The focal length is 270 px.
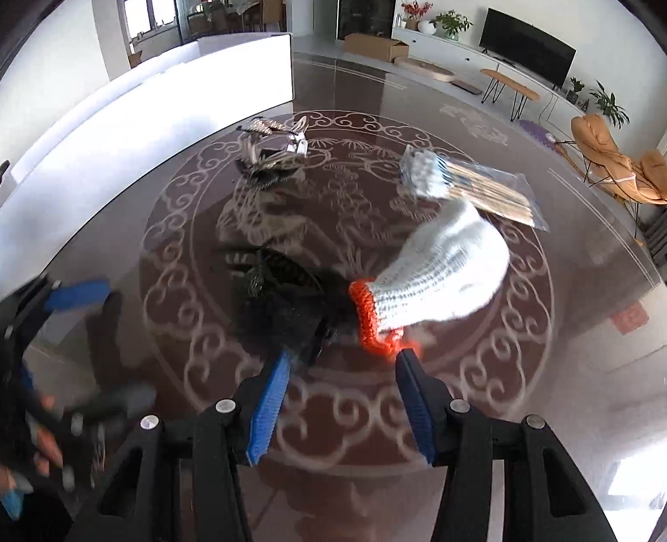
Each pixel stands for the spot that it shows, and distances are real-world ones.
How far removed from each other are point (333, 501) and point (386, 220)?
0.607 ft

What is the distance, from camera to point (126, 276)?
165mm

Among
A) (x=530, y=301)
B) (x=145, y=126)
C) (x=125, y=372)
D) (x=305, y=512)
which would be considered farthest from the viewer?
(x=145, y=126)

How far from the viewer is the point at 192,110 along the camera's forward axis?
0.721ft

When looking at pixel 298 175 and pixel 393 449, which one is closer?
pixel 393 449

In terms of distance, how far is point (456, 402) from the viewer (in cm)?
7.2

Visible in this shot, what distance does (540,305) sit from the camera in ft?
0.516

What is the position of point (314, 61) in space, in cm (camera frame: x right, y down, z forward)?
(-4.3, -45.2, 44.2)

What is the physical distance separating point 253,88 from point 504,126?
37.3cm

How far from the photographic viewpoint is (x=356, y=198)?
0.204 meters

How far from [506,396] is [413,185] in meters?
0.170

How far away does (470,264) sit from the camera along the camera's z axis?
5.09 inches

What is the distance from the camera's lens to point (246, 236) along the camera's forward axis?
183mm

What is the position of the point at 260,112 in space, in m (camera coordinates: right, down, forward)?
(-0.093, -0.203, 0.288)

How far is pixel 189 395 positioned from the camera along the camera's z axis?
4.94 inches

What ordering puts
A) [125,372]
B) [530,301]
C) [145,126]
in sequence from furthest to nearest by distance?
[145,126]
[530,301]
[125,372]

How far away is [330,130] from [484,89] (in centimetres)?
245.4

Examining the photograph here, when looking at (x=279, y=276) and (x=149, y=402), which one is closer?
(x=149, y=402)

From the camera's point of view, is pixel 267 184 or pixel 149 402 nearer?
pixel 149 402

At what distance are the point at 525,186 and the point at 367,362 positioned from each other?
24.3 cm

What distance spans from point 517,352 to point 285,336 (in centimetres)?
15.0

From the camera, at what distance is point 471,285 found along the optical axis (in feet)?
0.432

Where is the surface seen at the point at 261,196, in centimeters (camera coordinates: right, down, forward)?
(-5.8, -6.0, 20.4)
